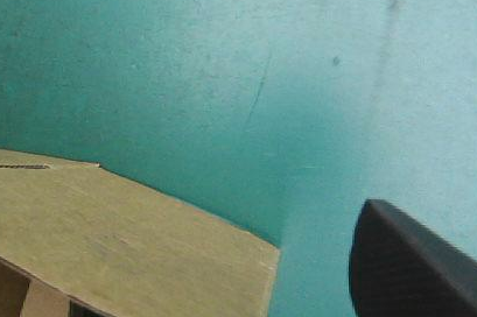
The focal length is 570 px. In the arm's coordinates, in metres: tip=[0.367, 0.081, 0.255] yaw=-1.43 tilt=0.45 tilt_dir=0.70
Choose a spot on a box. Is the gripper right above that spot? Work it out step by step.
Box: at (33, 267)
Where the gripper would land: (243, 157)
Gap right in the picture ~ -0.027 m
Gap up in the picture ~ -0.008 m
Picture right, in the arm's axes = (cos(yaw), sin(yaw)) = (cos(-1.43), sin(-1.43)) = (0.140, -0.990)
Picture up, in the arm's axes = (-sin(yaw), cos(yaw)) = (0.990, 0.140)
Move = gap right * picture right + gap up * picture up = -0.027 * (0.140, -0.990) + (-0.008) * (0.990, 0.140) = (-0.012, 0.026) m
Target = tip + move = (0.367, 0.081) + (-0.012, 0.026) = (0.355, 0.107) m
Distance to move = sqrt((-0.012)**2 + 0.026**2) = 0.029 m
Lined up (within 0.02 m)? 0.029 >= 0.02, so no
